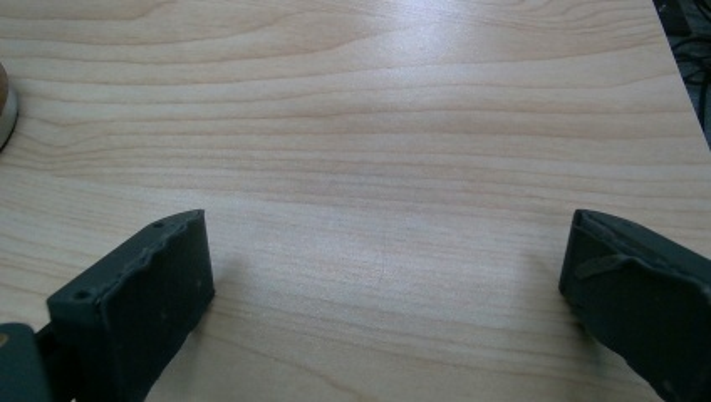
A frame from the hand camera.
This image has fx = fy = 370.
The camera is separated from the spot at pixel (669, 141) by 12 cm.
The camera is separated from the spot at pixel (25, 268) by 10 cm.
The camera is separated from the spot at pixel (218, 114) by 12 cm.
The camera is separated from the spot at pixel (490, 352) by 9 cm.
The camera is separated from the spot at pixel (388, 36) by 14 cm.
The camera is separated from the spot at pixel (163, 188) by 11 cm.
